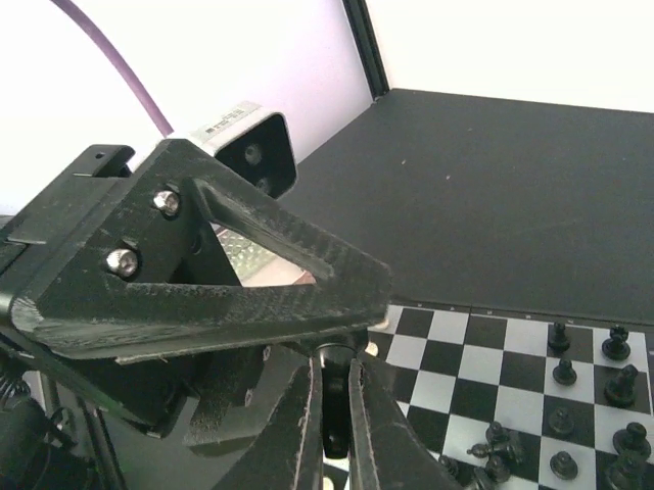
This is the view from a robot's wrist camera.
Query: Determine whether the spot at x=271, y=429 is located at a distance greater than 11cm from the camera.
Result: no
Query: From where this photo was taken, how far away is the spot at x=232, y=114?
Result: 17.1cm
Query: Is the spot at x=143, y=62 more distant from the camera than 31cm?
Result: yes
